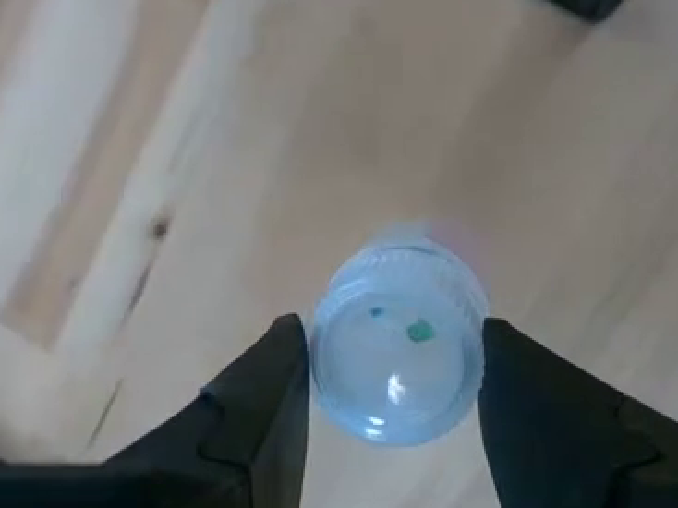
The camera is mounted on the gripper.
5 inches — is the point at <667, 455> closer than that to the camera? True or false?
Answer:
True.
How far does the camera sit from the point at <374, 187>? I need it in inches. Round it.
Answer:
The point at <374, 187> sits about 8 inches away.
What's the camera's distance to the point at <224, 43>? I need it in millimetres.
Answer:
Around 196 millimetres.
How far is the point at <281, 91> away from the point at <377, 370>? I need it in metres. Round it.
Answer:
I get 0.12 metres.
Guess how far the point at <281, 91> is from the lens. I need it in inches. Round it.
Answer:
About 8 inches.
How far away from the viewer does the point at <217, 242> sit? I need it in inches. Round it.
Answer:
That's 8 inches.
